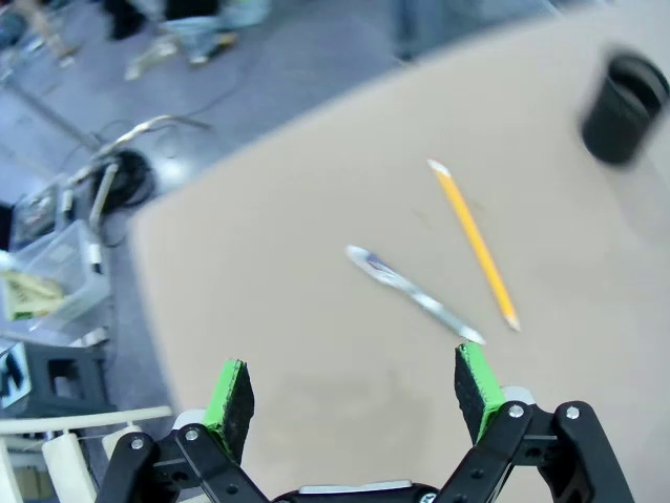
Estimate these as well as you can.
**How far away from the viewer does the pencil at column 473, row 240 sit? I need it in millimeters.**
337 millimeters

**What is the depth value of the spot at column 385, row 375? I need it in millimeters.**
326 millimeters

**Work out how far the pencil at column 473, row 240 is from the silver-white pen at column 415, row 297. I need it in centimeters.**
7.6 centimeters

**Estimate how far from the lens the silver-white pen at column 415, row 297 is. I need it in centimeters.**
33.4 centimeters

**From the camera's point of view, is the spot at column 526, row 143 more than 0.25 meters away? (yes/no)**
Yes

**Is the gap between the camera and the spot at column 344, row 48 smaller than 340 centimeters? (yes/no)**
Yes

